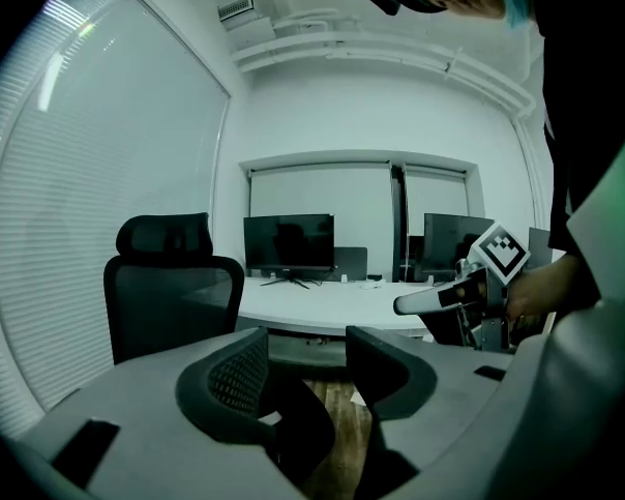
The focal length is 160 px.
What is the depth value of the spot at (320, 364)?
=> Estimated at 1.186 meters.
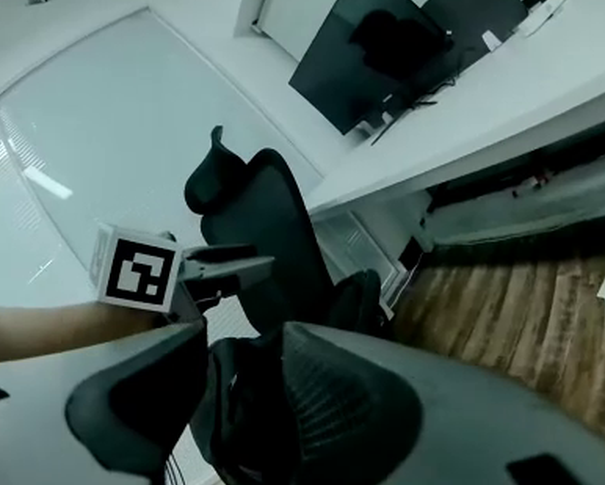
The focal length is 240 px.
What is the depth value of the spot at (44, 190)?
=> Estimated at 0.690 meters.
